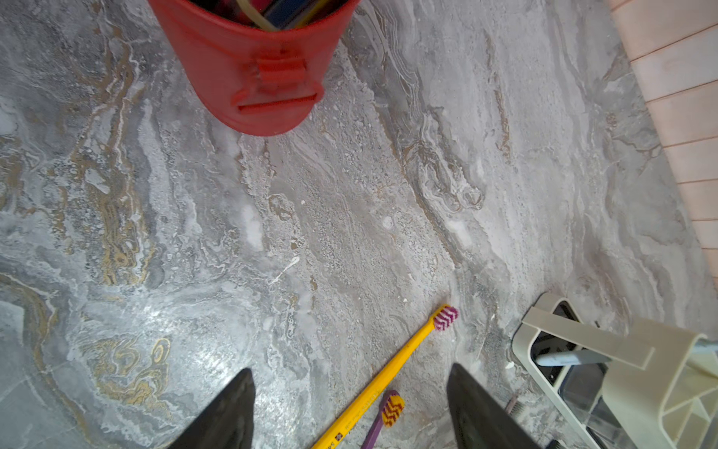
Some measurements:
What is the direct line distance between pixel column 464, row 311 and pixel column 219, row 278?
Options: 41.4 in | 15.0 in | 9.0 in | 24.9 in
9.0 in
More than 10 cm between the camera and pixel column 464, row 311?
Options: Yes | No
Yes
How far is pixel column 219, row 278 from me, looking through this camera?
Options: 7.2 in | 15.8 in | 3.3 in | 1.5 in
7.2 in
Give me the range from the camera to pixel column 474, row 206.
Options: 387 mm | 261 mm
261 mm
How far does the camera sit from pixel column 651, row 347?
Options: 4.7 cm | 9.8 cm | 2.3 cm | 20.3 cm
20.3 cm
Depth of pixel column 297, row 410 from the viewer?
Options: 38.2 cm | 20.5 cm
20.5 cm
